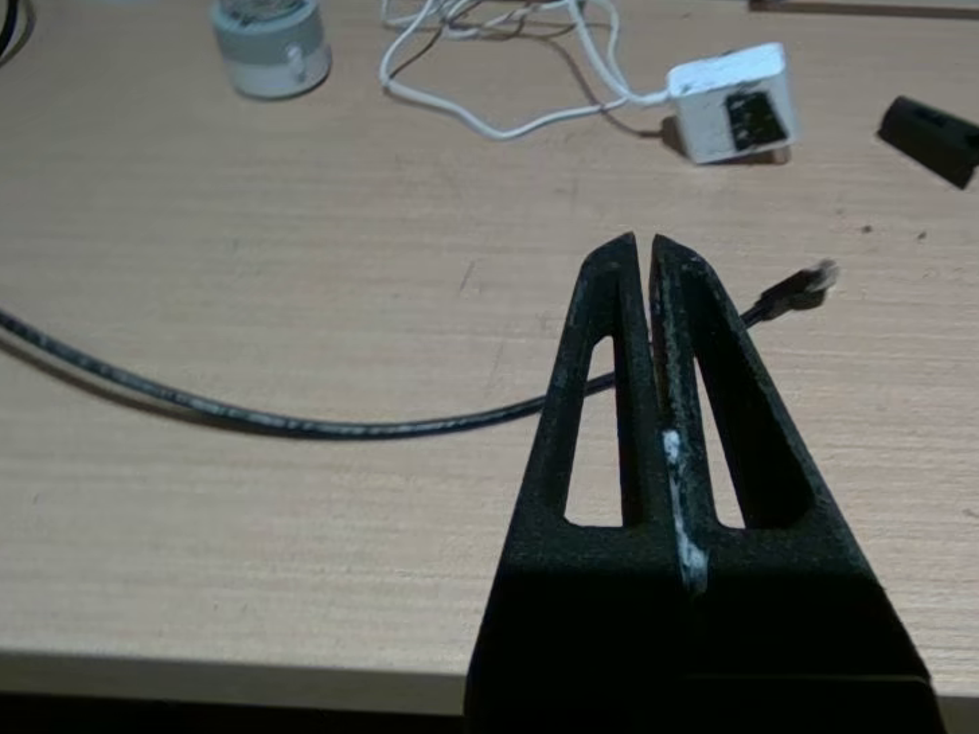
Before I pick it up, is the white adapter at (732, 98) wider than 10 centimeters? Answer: No.
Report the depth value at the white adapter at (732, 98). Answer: ~43.2 centimeters.
